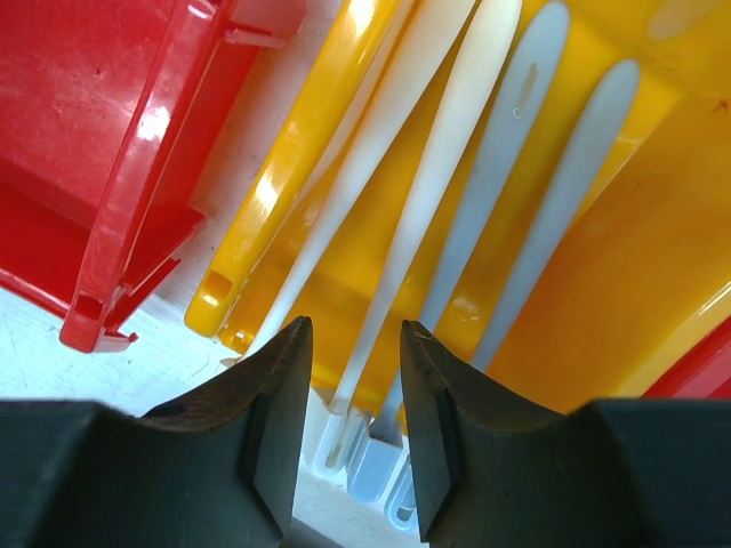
Operator: Distance from camera: which is greater, the surface at <171, 219> or the surface at <230, 254>?
Robot: The surface at <171, 219>
Operator: Is the surface at <171, 296> farther from the camera than the surface at <579, 222>, or is it the other way around?
Robot: The surface at <171, 296>
Operator: Farther one, the surface at <567, 143> or the surface at <21, 464>?
Robot: The surface at <567, 143>
Operator: The surface at <464, 317> is how far from the camera? (in centimetres)
Robot: 19.7 centimetres
